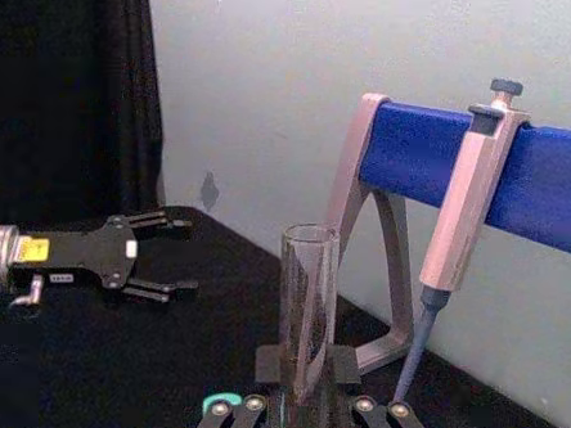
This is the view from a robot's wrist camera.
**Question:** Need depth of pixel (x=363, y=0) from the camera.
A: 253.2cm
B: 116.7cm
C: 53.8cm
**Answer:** C

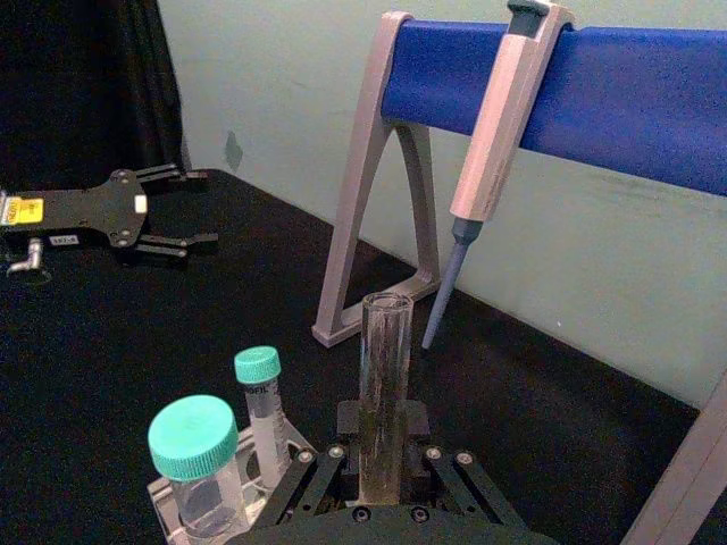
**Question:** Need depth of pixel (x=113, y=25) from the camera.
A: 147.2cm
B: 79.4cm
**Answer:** B

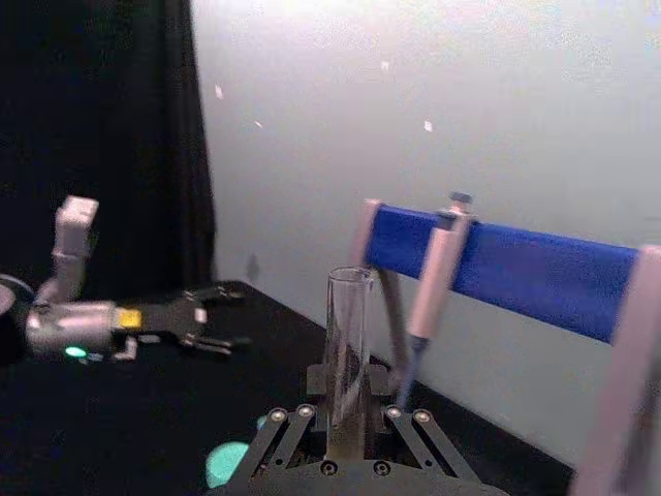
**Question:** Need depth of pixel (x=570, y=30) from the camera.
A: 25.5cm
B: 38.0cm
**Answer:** B

